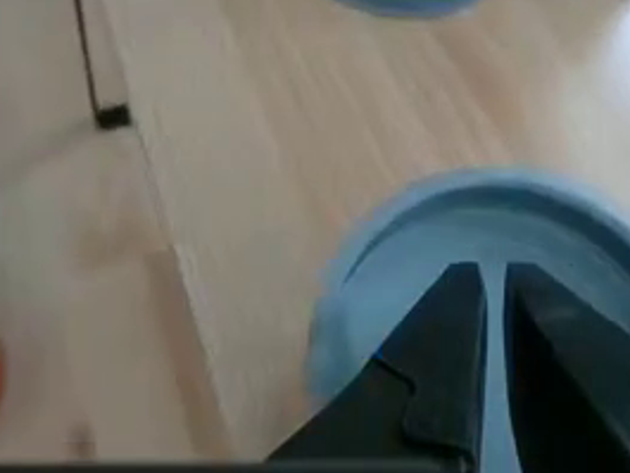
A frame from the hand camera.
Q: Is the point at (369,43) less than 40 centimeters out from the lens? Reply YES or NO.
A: YES
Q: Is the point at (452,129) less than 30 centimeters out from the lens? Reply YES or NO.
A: YES
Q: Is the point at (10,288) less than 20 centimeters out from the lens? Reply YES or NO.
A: NO
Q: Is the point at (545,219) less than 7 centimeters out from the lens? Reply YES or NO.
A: NO
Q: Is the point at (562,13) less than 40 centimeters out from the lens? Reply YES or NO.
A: YES
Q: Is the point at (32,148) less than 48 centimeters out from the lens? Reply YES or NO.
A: YES
